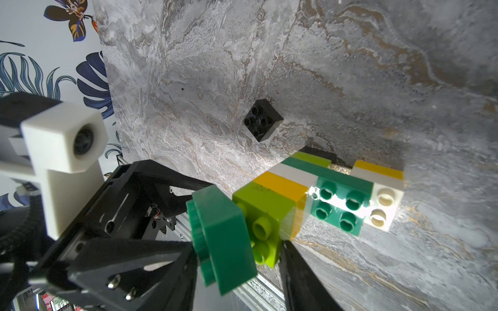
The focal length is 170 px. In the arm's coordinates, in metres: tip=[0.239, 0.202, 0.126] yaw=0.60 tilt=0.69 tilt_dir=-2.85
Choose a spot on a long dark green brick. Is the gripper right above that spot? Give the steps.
Long dark green brick: pixel (223, 239)
Where the gripper would land: (242, 251)
Error right in the image ~ 0.000 m
Error up in the image ~ 0.017 m
Image right, in the arm's axes = (cos(yaw), sin(yaw)) = (cos(0.60), sin(0.60)) = (0.825, 0.565)
Image up, in the arm's axes = (-sin(yaw), cos(yaw)) = (-0.565, 0.825)
Move = error right * image right + error up * image up = 0.000 * (0.825, 0.565) + 0.017 * (-0.565, 0.825) = (-0.010, 0.014) m
Target = tip + move = (0.239, 0.202) + (-0.010, 0.014) = (0.229, 0.216) m
Distance to move = sqrt((-0.010)**2 + 0.014**2) = 0.017 m
Lined up (within 0.02 m)? 0.017 < 0.02, so yes
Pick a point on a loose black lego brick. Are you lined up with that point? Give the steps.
Loose black lego brick: pixel (262, 123)
Where the gripper would land: (242, 251)
Error right in the image ~ -0.052 m, after correcting for the viewing angle (in raw pixels, the point is right of the landing spot)
Error up in the image ~ 0.051 m
Image right, in the arm's axes = (cos(yaw), sin(yaw)) = (cos(0.60), sin(0.60)) = (0.825, 0.565)
Image up, in the arm's axes = (-sin(yaw), cos(yaw)) = (-0.565, 0.825)
Move = error right * image right + error up * image up = -0.052 * (0.825, 0.565) + 0.051 * (-0.565, 0.825) = (-0.072, 0.013) m
Target = tip + move = (0.239, 0.202) + (-0.072, 0.013) = (0.167, 0.215) m
Distance to move = sqrt((-0.072)**2 + 0.013**2) = 0.073 m
Lined up (within 0.02 m)? 0.073 >= 0.02, so no
